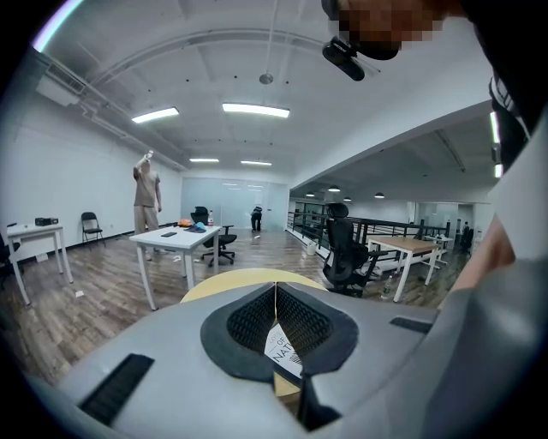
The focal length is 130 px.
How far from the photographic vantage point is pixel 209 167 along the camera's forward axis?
5.545 meters

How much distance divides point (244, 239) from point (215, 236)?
8.410 feet

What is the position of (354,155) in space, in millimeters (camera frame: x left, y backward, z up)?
(-1426, -1991, 1148)

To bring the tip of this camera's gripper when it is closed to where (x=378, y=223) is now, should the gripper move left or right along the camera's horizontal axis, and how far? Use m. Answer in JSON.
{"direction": "right", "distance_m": 1.872}

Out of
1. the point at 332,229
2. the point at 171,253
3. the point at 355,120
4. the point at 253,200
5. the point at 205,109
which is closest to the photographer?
the point at 332,229

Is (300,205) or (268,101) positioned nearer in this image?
(268,101)

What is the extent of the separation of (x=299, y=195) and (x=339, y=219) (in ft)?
16.887

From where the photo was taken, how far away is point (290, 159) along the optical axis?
19.655 ft

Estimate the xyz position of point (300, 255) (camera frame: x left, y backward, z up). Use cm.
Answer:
(-62.3, -302.0, -89.1)

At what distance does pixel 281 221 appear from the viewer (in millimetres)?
6281

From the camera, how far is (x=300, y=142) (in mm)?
4542

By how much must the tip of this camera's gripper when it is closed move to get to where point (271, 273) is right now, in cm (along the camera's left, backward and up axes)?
(3.1, -59.2, -25.4)

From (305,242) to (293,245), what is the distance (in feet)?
1.567

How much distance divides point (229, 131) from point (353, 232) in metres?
4.933

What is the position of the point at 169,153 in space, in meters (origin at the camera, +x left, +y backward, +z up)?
(4.063, -3.829, 2.502)

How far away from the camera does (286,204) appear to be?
6.244 m

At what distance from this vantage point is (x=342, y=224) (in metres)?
1.169

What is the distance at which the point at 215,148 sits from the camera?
16.692 ft

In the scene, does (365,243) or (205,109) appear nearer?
(365,243)

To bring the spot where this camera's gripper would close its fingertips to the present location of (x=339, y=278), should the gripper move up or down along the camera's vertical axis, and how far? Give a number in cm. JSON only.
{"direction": "down", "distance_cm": 54.3}

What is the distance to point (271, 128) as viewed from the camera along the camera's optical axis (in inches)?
146.75

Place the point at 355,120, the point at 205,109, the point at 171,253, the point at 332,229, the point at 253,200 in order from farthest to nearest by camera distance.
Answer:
the point at 253,200 > the point at 205,109 > the point at 171,253 > the point at 355,120 > the point at 332,229

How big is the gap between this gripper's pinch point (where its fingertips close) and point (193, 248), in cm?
105.2

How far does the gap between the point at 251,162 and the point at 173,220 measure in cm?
441.4

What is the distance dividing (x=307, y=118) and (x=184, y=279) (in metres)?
4.583

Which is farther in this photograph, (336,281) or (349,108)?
(349,108)

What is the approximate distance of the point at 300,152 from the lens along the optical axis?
4.978 metres
